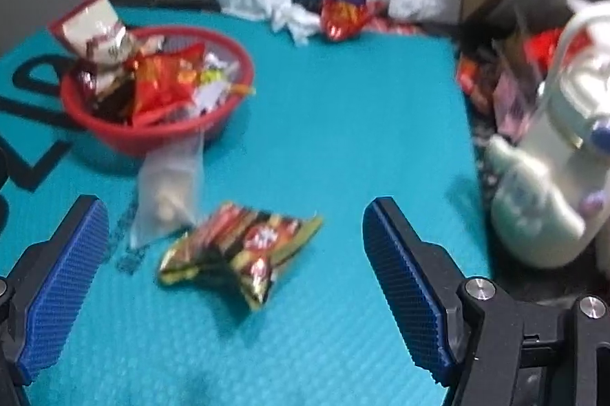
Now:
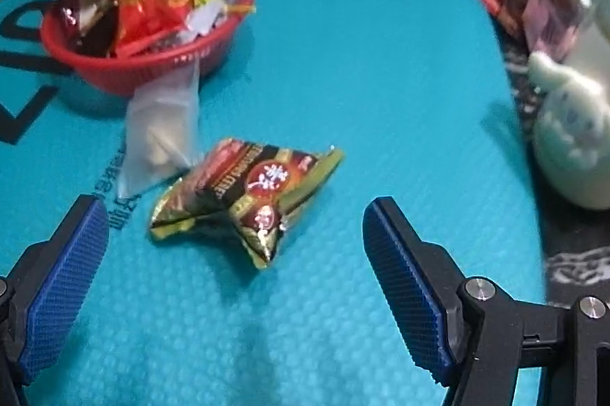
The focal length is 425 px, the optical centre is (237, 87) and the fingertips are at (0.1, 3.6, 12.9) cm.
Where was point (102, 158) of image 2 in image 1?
[115, 211]
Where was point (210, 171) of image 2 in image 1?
[214, 230]
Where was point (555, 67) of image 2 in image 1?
[509, 151]
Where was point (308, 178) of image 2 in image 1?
[295, 239]
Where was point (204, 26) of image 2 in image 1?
[209, 102]
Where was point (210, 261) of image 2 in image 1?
[209, 303]
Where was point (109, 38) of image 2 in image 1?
[122, 104]
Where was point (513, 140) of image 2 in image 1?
[473, 209]
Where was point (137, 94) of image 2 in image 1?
[148, 158]
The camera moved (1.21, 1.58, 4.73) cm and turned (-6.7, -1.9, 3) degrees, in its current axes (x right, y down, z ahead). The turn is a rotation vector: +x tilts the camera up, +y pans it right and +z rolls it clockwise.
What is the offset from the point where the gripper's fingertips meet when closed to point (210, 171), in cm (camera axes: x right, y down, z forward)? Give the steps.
In image 1: (214, 230)
Lens distortion: small
With the camera's turn undone = (214, 230) rotated by (6.7, 1.9, -3) degrees = (235, 177)
Shift in x = 235 - 210 = 25 px
Pixels from centre = 235 - 237 = -2 px
Depth = (focal length × move right - pixels from centre × move ahead) / shift = (425 × 1.21 - (-2) × 4.73) / 25 = (514.25 - (-9.46)) / 25 = 523.71 / 25 = 20.9 cm
Right of the camera = (x - centre x) × depth / focal length = (210 - 237) × 20.9 / 425 = -1.3 cm
Down from the camera = (y - centre y) × depth / focal length = (171 - 87) × 20.9 / 425 = 4.1 cm
Offset = (right, down, depth) - fingertips = (-1.3, 4.1, 20.9) - (0.1, 3.6, 12.9) = (-1.4, 0.5, 8.0) cm
Between the fingers? no
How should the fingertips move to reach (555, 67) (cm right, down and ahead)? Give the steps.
In image 1: (509, 151)
Lens distortion: too large to triangulate
Depth ≈ 19.0 cm
Right of the camera ≈ 18.0 cm
Down from the camera ≈ -1.1 cm
Offset = (right, down, depth) - fingertips = (18.0, -1.1, 19.0) - (0.1, 3.6, 12.9) = (17.9, -4.7, 6.1) cm
Between the fingers? no
